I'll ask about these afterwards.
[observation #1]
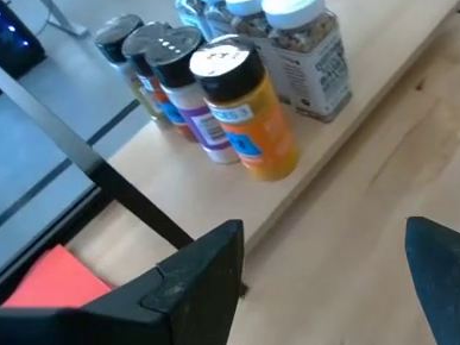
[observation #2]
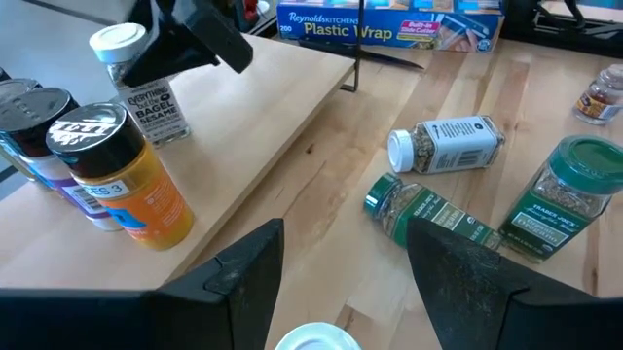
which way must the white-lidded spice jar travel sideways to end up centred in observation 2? Left
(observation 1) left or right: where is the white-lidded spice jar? Right
